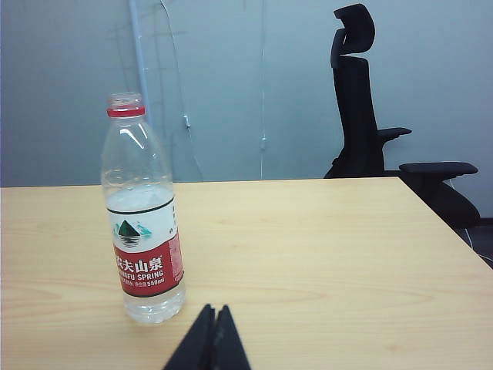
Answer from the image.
Prompt: At what distance from the camera does the black office chair appear, in cm? Tell me briefly.
Response: That's 120.5 cm.

Prompt: how far between the bottle seen at [142, 216] and the black office chair seen at [370, 124]
(in cm) Tell me briefly.
Response: Approximately 105.4 cm.

Prompt: how long the bottle in real life
(in cm) Tell me briefly.
Response: I'd guess 22.4 cm.

